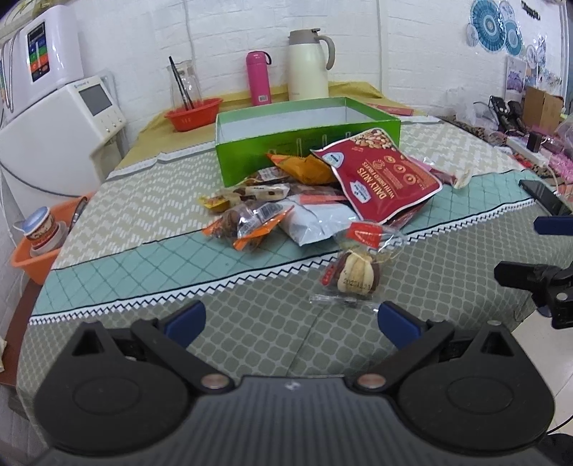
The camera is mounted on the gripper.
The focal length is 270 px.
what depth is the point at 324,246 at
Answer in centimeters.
The camera is 26 centimeters from the point at 324,246.

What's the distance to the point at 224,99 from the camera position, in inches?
The camera is 31 inches from the point at 224,99.

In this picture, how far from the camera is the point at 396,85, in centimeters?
Looks like 89 centimeters.

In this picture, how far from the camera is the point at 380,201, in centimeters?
I'd estimate 27 centimeters.

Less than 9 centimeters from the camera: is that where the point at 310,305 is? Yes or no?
No

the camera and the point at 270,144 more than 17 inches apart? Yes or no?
No

